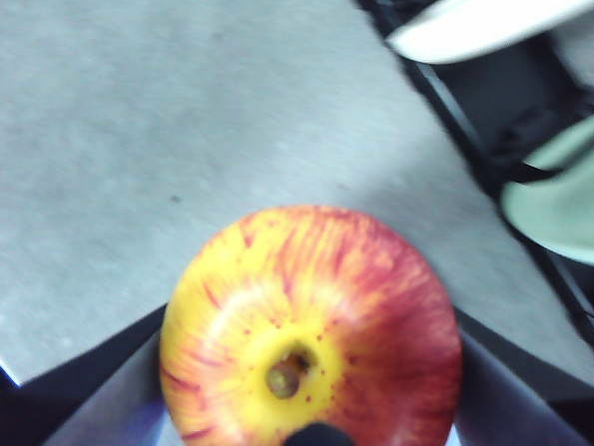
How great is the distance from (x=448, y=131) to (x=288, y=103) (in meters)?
0.126

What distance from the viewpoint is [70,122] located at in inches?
12.34

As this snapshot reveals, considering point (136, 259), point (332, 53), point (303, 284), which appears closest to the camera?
point (303, 284)

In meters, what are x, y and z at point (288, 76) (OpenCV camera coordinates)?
(-0.007, -0.109, 0.333)

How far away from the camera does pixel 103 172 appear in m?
0.315

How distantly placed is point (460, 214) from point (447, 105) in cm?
8.4

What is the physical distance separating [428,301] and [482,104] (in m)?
0.303

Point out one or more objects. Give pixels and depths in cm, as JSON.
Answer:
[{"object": "apple", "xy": [311, 333], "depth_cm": 8.4}]

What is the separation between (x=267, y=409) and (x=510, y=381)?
4.7cm

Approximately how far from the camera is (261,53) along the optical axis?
0.331m

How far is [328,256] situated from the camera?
8.6cm

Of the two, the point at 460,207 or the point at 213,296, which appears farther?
the point at 460,207

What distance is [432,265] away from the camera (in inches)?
13.59

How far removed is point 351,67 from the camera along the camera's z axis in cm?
34.0

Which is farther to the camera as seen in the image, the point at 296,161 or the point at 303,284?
the point at 296,161

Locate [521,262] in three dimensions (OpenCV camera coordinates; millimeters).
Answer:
(179, 32, 355)

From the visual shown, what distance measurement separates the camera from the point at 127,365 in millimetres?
93

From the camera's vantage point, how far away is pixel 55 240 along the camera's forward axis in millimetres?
310
